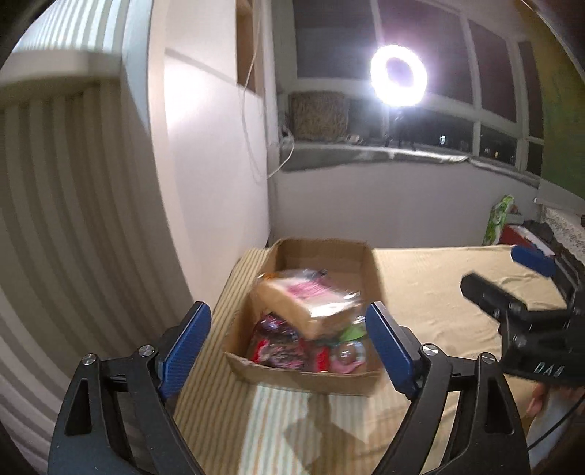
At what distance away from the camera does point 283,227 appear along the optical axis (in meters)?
0.912

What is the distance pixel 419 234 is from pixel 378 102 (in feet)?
3.168

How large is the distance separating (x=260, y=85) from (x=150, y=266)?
71.6cm

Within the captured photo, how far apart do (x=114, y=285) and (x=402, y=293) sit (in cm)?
45.5

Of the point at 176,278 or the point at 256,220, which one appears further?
the point at 256,220

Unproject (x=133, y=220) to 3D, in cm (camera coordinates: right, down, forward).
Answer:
(-17.9, -2.7, 21.6)

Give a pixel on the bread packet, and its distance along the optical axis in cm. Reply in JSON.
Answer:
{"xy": [311, 303], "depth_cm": 23.7}

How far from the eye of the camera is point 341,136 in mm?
1282

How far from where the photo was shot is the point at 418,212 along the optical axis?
0.823 m

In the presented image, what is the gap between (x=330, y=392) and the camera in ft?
0.642

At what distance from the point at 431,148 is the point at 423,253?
4.476 feet

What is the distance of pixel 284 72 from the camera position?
1.168 meters

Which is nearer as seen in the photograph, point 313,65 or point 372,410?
point 372,410

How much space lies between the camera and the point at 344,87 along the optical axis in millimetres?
1182

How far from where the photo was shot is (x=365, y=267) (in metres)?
0.366

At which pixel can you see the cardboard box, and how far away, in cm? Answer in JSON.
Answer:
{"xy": [325, 255], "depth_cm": 39.9}

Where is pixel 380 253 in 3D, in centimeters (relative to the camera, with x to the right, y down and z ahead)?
(19.8, 2.1, 45.3)

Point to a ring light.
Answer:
[398, 75]

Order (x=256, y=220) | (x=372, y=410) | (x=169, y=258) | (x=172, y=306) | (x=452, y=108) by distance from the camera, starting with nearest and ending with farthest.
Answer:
(x=372, y=410) < (x=169, y=258) < (x=172, y=306) < (x=256, y=220) < (x=452, y=108)

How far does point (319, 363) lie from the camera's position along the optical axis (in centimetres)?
21.7
